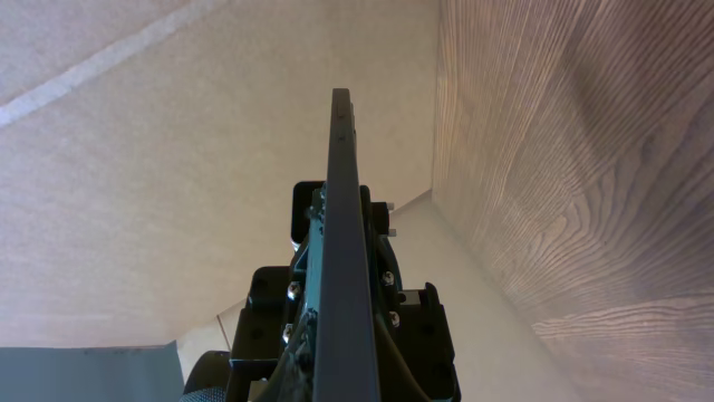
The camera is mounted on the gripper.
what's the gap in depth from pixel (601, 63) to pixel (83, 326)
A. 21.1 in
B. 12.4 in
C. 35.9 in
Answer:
B.
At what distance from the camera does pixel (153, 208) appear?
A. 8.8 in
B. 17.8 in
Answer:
B.
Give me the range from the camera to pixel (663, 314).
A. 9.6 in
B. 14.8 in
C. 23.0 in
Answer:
B.
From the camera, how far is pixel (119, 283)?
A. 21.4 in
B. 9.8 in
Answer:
A.
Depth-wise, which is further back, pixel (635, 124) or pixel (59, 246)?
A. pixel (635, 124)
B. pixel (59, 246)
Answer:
B.
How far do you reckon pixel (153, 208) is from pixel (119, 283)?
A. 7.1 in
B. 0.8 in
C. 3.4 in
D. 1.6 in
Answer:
A.
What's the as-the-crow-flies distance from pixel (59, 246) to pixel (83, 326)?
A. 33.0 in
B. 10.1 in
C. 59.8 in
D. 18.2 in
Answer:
B.
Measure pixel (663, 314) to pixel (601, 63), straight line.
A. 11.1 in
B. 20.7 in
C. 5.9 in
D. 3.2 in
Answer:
A.
